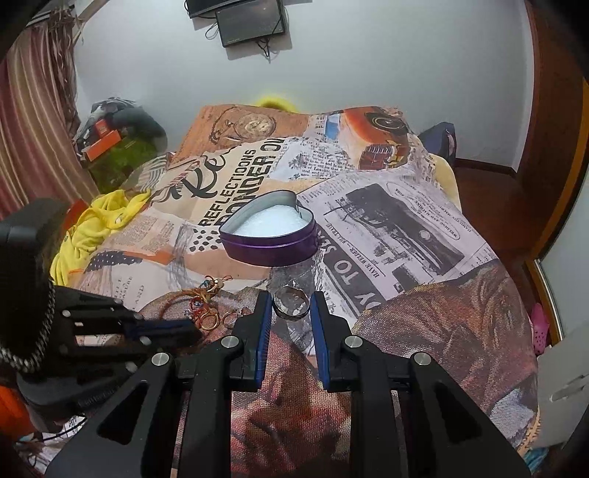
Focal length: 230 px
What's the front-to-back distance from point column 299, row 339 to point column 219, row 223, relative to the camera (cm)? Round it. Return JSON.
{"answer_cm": 14}
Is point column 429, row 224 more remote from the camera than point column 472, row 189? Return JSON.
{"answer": false}
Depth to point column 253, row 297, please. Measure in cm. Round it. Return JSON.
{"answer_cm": 20}
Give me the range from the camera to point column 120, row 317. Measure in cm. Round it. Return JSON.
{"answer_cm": 13}
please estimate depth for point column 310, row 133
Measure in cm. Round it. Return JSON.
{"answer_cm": 62}
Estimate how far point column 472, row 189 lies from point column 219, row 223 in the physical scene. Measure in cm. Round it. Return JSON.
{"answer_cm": 169}
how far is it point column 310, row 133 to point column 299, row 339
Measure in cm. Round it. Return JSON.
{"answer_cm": 61}
